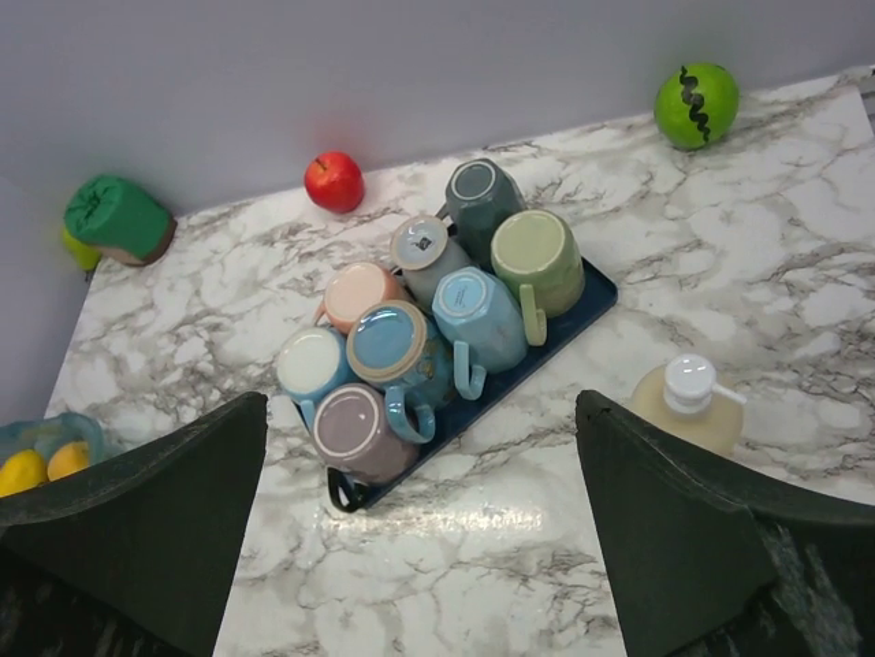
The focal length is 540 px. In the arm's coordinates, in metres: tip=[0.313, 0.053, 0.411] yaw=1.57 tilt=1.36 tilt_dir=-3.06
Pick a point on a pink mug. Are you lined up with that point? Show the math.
Pink mug: at (360, 286)
Where the gripper would land if lowered vertically: (592, 541)
Offset right in the image ≈ -0.196 m
Offset up in the image ≈ 0.255 m
Image right, in the arm's axes = (cos(yaw), sin(yaw)) = (cos(1.57), sin(1.57)) = (0.001, 1.000)
Image up, in the arm's axes = (-sin(yaw), cos(yaw)) = (-1.000, 0.001)
Move = offset right × image right + offset up × image up = -0.196 × (0.001, 1.000) + 0.255 × (-1.000, 0.001) = (-0.255, -0.196) m
Target = tip + move = (0.313, 0.053) + (-0.255, -0.196) = (0.058, -0.143) m
Length of the move = √((-0.255)² + (-0.196)²) = 0.322 m
Lined up (within 0.02 m)? 0.322 ≥ 0.02, so no
